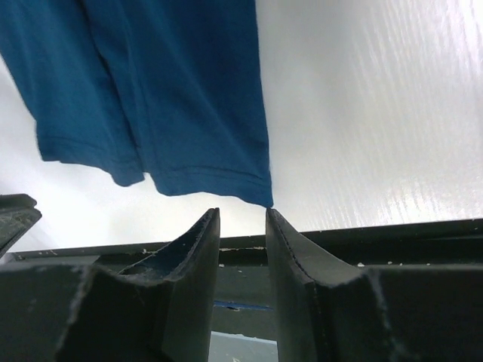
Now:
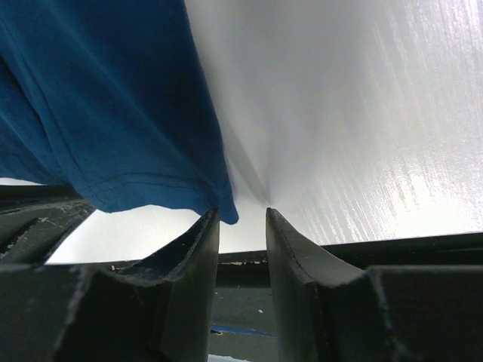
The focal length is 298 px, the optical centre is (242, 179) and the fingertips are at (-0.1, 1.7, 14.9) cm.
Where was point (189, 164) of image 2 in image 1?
[244, 157]
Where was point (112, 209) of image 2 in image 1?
[172, 193]
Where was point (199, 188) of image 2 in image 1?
[249, 179]
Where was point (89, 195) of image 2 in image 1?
[158, 180]
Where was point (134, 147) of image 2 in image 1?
[203, 145]
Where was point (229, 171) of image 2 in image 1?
[271, 165]
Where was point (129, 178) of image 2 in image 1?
[192, 169]
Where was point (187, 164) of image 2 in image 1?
[243, 157]
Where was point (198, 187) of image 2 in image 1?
[248, 178]
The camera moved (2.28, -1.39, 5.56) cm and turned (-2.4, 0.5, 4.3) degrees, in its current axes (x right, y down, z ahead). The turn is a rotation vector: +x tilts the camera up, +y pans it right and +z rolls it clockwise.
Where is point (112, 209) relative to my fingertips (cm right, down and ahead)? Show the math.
Same point in image 1: (172, 193)
Lens distortion: small
Corrected for the turn = (172, 193) rotated by (2.4, -0.5, -4.3) degrees = (170, 186)
Disparity in x = 170 - 112 = 58 px
Pixels from centre = 170 - 242 = -72 px
Depth = (focal length × move right - pixels from centre × move ahead) / disparity = (298 × 2.28 - (-72) × 5.56) / 58 = (679.44 - (-400.32)) / 58 = 1079.76 / 58 = 18.6 cm
Right of the camera = (x - centre x) × depth / focal length = (112 - 242) × 18.6 / 298 = -8.1 cm
Down from the camera = (y - centre y) × depth / focal length = (209 - 179) × 18.6 / 298 = 1.9 cm
Offset = (right, down, depth) - fingertips = (-8.1, 1.9, 18.6) - (-0.1, 1.7, 14.9) = (-8.0, 0.2, 3.7) cm
Between the fingers? no
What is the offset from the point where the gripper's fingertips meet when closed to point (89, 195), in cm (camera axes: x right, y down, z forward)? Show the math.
Same point in image 1: (158, 180)
Lens distortion: small
Corrected for the turn = (158, 180) rotated by (2.4, -0.5, -4.3) degrees = (155, 174)
Disparity in x = 155 - 89 = 66 px
Pixels from centre = 155 - 242 = -87 px
Depth = (focal length × move right - pixels from centre × move ahead) / disparity = (298 × 2.28 - (-87) × 5.56) / 66 = (679.44 - (-483.72)) / 66 = 1163.16 / 66 = 17.6 cm
Right of the camera = (x - centre x) × depth / focal length = (89 - 242) × 17.6 / 298 = -9.0 cm
Down from the camera = (y - centre y) × depth / focal length = (195 - 179) × 17.6 / 298 = 0.9 cm
Offset = (right, down, depth) - fingertips = (-9.0, 0.9, 17.6) - (-0.1, 1.7, 14.9) = (-8.9, -0.8, 2.7) cm
Between the fingers? no
